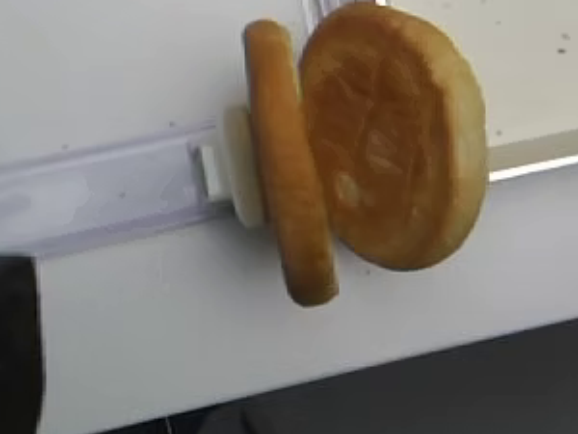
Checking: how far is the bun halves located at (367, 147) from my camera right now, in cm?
30.8 cm
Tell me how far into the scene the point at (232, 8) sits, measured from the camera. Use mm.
346 mm
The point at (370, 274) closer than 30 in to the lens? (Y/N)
Y
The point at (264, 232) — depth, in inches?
13.9 in
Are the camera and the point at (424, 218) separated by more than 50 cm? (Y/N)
N
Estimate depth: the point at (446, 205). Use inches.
11.2 in
